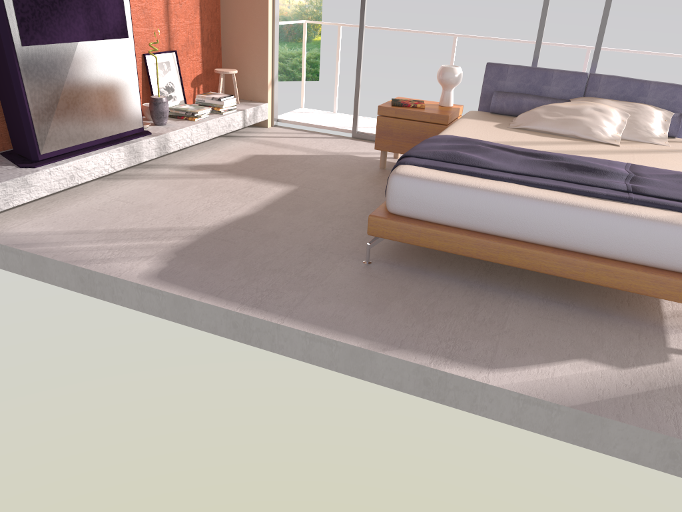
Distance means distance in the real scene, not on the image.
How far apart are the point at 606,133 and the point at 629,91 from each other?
70 cm

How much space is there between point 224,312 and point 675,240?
2232mm

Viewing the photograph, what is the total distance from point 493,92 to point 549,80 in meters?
0.47

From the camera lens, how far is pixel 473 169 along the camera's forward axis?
11.2 feet

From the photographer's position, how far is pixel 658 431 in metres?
2.31

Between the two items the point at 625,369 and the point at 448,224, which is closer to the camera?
the point at 625,369

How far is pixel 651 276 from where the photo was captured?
292 centimetres

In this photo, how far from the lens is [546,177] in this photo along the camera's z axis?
131 inches

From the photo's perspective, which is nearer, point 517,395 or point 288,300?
point 517,395

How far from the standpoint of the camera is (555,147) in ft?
13.4

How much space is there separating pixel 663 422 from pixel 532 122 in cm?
272

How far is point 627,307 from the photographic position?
10.6ft

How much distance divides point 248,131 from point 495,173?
3643mm

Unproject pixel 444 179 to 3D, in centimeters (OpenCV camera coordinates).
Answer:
(57, -42, 325)

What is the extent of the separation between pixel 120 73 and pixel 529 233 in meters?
3.28

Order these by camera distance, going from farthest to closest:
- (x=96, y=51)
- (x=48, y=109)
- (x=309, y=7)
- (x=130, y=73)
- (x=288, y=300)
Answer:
(x=309, y=7) > (x=130, y=73) > (x=96, y=51) > (x=48, y=109) > (x=288, y=300)

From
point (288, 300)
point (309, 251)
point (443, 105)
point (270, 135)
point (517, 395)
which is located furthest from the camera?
point (270, 135)

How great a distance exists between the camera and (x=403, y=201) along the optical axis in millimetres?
3344

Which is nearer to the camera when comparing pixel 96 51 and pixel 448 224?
pixel 448 224

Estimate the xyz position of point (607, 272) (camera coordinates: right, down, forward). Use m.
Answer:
(1.35, 0.08, 2.99)

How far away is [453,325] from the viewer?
294 centimetres

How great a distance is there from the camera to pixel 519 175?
337 cm

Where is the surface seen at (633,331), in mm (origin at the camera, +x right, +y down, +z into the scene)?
(1486, 380, 2999)
